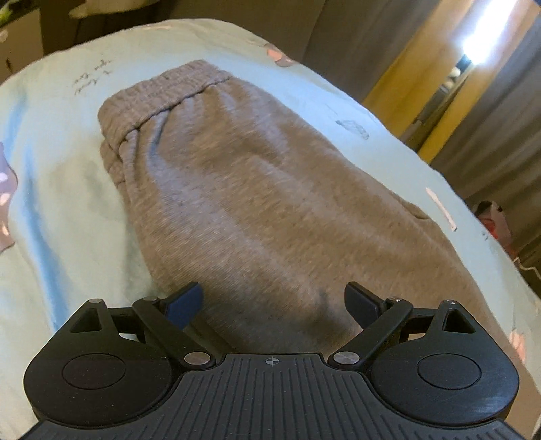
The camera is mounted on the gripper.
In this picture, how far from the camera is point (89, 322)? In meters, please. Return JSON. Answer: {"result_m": 0.072}
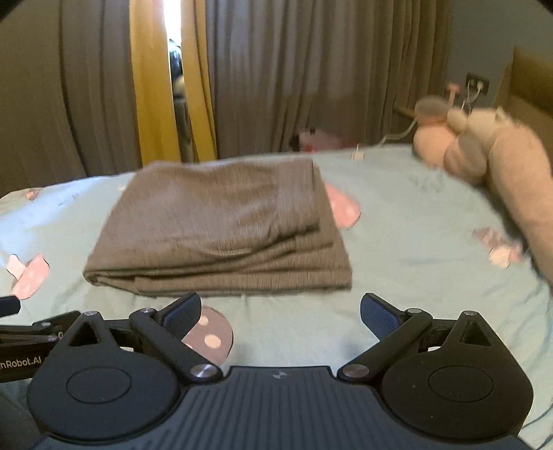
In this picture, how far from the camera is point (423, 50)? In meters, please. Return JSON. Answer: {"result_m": 1.064}
